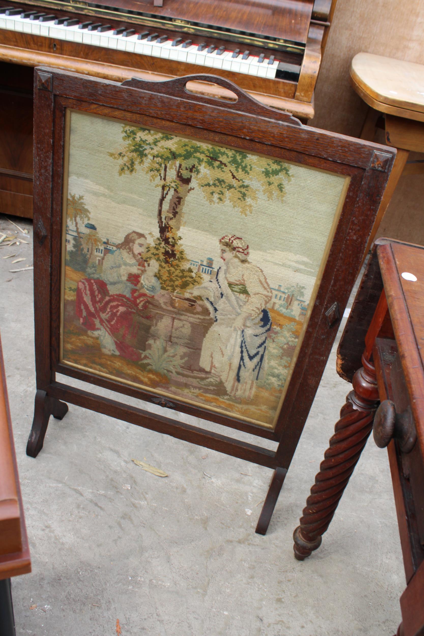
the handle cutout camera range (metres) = 1.25
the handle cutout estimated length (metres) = 0.09
